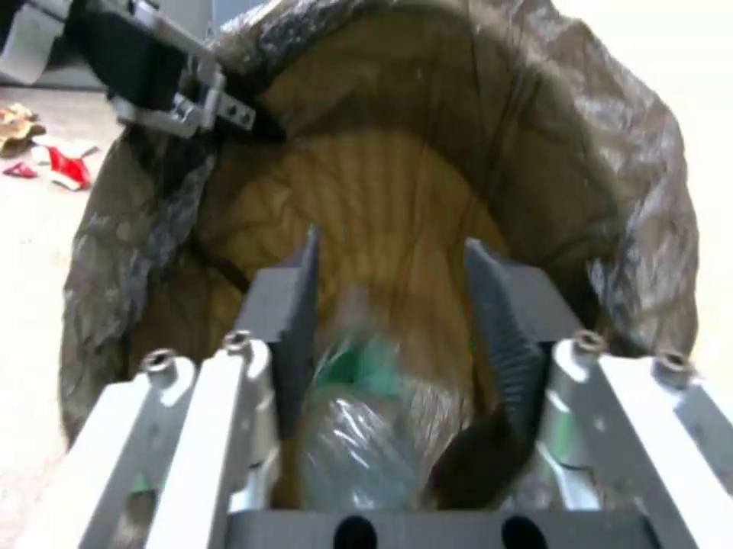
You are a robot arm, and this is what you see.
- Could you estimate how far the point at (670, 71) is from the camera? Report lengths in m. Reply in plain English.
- It's 0.737m away.
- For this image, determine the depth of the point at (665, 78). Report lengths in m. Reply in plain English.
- Depth: 0.744m.
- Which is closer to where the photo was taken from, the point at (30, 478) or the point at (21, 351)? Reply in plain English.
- The point at (30, 478) is closer.
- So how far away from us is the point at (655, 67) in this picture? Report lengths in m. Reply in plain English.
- Depth: 0.759m.
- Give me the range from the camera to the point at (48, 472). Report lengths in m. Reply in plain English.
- 0.429m from the camera.
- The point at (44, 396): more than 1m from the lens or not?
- no
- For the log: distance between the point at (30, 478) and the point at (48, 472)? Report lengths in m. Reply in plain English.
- 0.015m
